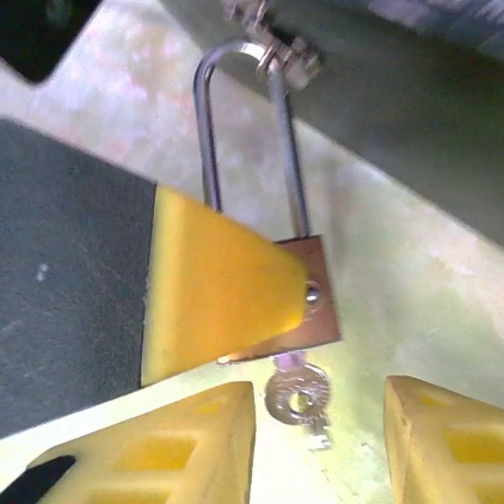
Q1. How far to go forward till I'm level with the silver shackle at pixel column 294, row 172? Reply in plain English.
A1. For the fingertips to be even with the silver shackle at pixel column 294, row 172, the arm must advance 40 millimeters.

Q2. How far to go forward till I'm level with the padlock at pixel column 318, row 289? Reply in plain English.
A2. For the fingertips to be even with the padlock at pixel column 318, row 289, the arm must advance 21 millimeters.

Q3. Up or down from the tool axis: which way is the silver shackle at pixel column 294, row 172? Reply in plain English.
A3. In the gripper's frame, the vertical direction toward the silver shackle at pixel column 294, row 172 is up.

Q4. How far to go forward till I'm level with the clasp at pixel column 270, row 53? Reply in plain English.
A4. For the fingertips to be even with the clasp at pixel column 270, row 53, the arm must advance 52 millimeters.

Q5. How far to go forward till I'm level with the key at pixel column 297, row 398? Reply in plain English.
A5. For the fingertips to be even with the key at pixel column 297, row 398, the arm must advance 11 millimeters.

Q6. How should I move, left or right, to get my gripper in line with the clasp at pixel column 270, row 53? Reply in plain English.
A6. Horizontally, the clasp at pixel column 270, row 53 is offset from the gripper to the left.

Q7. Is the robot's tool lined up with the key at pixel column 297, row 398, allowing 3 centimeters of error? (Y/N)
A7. Y

